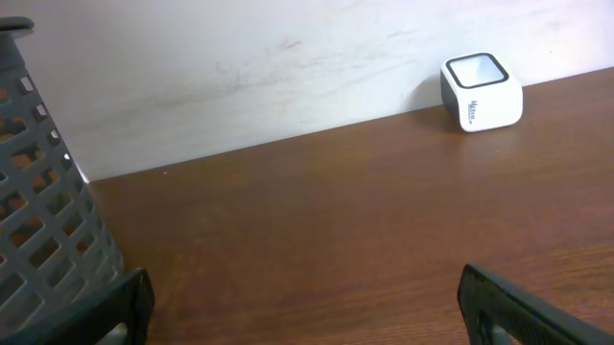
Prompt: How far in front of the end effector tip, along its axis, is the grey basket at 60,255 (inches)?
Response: The remaining forward travel before the fingers are even with the grey basket at 60,255 is 5.2 in.

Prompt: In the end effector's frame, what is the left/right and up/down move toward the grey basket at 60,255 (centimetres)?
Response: The sideways and vertical offset from the gripper's axis to the grey basket at 60,255 is 20.8 cm left and 10.5 cm down.

